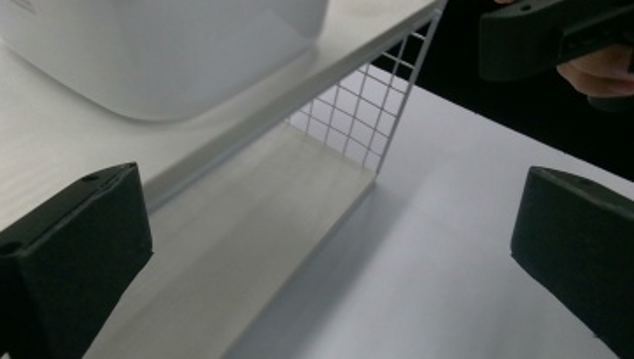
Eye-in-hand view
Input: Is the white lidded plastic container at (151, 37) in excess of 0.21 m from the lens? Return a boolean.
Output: false
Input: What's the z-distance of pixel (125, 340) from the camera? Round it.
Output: 25 cm
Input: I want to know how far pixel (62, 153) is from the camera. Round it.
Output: 11 cm
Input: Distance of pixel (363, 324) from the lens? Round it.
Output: 30 cm
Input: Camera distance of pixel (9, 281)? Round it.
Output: 5 cm
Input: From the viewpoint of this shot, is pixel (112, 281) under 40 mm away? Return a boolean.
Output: false
